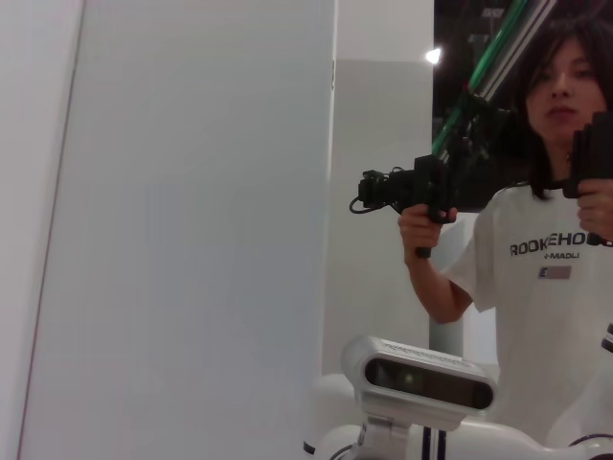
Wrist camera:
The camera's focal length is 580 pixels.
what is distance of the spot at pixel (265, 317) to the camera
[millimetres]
788 mm
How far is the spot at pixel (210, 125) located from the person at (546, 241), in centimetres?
62.7 cm
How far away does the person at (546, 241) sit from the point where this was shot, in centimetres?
104.4 cm
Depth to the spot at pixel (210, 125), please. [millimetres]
830 mm
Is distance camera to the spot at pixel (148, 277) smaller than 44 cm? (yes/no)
no
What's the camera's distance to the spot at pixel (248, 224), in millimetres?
806 mm
